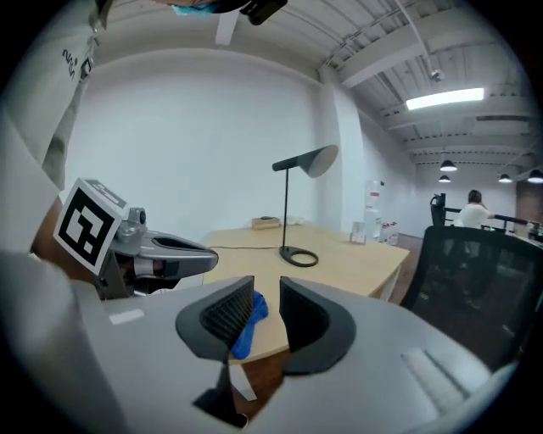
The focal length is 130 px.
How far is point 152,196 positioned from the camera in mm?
872

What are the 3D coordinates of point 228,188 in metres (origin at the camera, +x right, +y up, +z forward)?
(-0.370, 0.251, 1.103)

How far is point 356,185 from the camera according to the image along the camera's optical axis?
4.507 ft

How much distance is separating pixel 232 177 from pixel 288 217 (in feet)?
2.12

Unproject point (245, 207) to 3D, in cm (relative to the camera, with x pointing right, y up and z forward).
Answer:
(-22.8, 8.7, 117.8)

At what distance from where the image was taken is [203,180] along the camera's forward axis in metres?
1.01

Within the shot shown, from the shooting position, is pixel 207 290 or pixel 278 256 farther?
pixel 278 256

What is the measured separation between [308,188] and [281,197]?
36.6cm

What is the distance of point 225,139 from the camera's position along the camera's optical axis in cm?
103.0

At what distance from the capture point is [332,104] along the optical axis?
3.825ft

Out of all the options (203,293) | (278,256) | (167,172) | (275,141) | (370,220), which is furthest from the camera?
(370,220)

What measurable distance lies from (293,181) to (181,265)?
1.33 m

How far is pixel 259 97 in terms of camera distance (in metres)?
1.06

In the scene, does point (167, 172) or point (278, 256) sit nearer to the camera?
point (278, 256)

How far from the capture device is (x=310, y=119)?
1310mm

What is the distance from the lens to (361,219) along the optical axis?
1.49 meters

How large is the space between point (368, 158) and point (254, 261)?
251.7 cm

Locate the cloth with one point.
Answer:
(248, 327)
